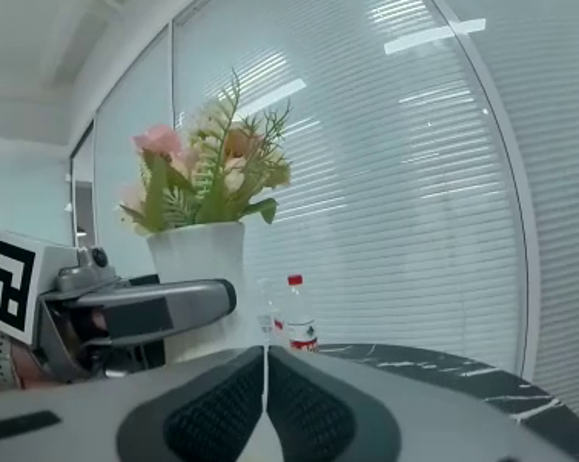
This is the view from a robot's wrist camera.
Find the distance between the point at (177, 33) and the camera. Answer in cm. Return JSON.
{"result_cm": 95.4}

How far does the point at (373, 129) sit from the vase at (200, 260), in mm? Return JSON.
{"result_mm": 618}

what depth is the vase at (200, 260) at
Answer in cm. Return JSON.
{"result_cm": 14.1}

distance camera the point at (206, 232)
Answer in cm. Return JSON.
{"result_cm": 14.2}

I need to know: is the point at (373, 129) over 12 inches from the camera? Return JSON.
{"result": true}

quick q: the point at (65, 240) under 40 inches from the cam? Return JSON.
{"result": false}

